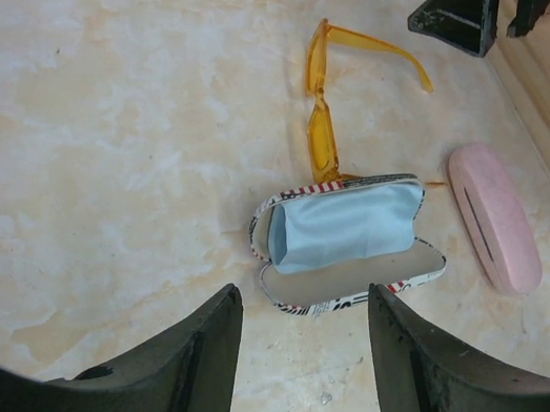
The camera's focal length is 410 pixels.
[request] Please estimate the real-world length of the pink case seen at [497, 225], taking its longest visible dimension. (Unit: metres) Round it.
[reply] 0.15 metres
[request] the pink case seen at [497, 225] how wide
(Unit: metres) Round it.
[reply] 0.06 metres
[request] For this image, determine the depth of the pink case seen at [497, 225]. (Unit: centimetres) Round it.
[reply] 39 centimetres
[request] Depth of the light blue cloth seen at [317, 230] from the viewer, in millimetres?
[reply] 314 millimetres
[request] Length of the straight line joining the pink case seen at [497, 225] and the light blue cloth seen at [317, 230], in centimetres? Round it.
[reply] 19 centimetres
